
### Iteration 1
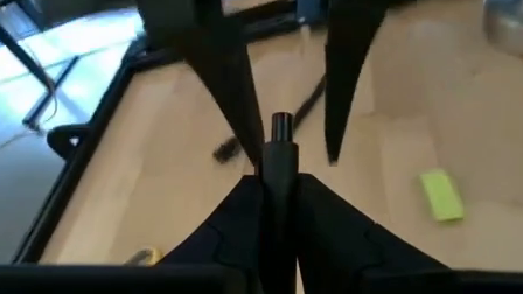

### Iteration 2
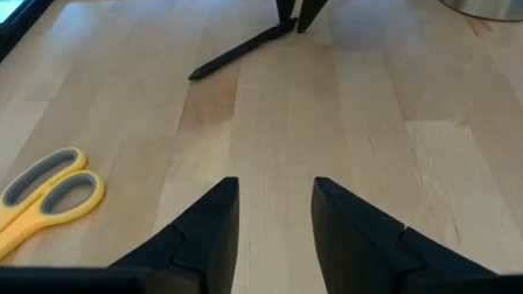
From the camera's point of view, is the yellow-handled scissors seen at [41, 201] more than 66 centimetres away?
No
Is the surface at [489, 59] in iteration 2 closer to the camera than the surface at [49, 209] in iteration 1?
Yes
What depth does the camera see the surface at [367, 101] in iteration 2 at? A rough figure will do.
About 33 centimetres
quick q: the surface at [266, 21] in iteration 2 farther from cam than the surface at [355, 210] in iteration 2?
Yes
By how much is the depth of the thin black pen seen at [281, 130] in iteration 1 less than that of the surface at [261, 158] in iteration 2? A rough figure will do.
18 centimetres
